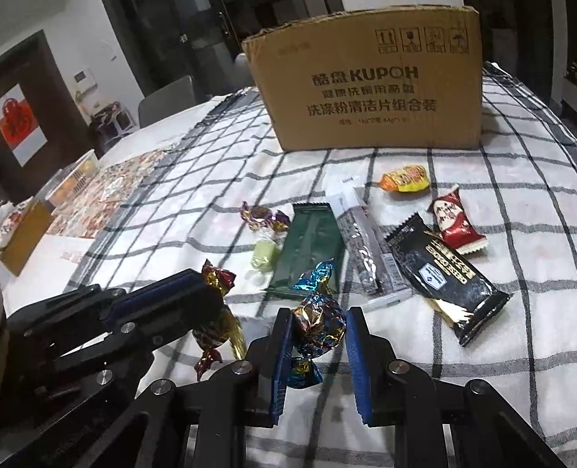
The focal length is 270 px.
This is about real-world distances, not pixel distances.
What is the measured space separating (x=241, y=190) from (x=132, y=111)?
7.366ft

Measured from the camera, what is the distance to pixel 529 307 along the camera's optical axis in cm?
11.5

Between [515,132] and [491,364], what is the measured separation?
0.926 feet

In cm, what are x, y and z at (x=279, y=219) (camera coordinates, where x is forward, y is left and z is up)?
(23.4, 0.7, 1.2)

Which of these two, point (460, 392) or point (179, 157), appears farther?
point (179, 157)

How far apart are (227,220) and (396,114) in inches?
7.93

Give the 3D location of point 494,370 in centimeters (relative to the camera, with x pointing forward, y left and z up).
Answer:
(10.3, -11.0, -7.5)

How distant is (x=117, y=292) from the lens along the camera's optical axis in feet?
0.414

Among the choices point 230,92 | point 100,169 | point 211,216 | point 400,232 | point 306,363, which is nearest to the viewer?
point 306,363

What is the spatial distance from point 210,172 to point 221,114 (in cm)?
30.5

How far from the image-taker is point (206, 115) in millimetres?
644

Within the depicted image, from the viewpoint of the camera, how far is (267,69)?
247 mm

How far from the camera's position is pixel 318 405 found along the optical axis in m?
0.130

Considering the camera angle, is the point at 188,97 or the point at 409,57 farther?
the point at 188,97

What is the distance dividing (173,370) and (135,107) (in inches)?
92.13

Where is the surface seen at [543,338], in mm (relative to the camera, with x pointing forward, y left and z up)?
(99, -148, -62)

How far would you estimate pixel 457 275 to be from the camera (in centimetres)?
13.8

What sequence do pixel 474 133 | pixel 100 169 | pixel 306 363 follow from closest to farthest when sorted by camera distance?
pixel 306 363 → pixel 474 133 → pixel 100 169

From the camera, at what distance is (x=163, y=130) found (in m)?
0.759

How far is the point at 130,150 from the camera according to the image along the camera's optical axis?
2.531 feet

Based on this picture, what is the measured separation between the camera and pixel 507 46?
5.832 feet

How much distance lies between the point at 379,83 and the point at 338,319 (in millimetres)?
218
